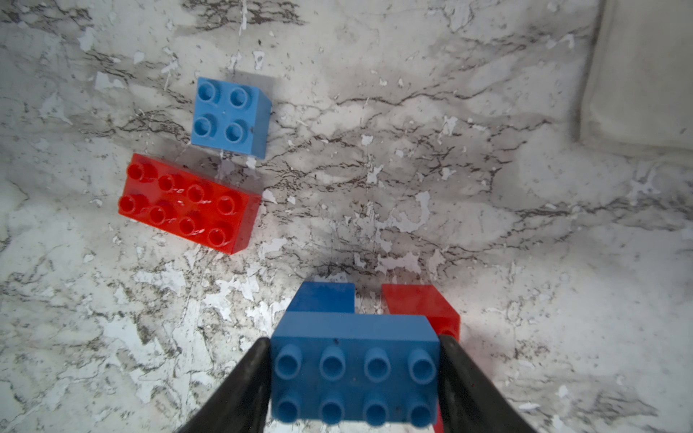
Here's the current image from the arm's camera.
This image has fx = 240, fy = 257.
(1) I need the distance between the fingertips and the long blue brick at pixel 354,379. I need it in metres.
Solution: 0.010 meters.
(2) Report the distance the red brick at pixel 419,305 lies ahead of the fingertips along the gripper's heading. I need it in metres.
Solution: 0.028 meters.
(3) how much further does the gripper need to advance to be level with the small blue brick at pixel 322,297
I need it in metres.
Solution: 0.031 meters.
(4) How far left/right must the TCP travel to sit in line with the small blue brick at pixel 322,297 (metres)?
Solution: 0.014 meters left.
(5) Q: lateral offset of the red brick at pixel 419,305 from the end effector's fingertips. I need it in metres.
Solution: 0.035 meters right.
